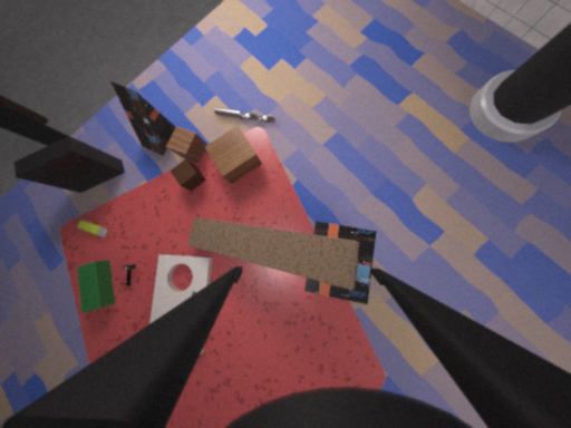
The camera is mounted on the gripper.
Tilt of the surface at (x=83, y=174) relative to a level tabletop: 90°
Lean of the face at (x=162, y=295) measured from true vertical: 90°
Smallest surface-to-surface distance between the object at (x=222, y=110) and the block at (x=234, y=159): 3.0 centimetres
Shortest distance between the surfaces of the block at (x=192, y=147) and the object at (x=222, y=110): 4.9 centimetres
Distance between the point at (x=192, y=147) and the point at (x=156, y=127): 6.5 centimetres
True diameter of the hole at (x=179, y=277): 3.8 centimetres
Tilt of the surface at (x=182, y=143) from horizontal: 0°
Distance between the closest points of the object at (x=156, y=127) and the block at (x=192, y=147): 2.9 centimetres
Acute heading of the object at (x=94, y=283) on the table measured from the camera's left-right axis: 73°
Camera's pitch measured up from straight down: 12°
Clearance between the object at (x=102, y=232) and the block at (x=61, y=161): 5.0 centimetres
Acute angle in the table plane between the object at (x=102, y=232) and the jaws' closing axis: 17°
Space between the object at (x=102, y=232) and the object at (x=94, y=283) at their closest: 3.6 centimetres
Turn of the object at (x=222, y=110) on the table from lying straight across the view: 13°
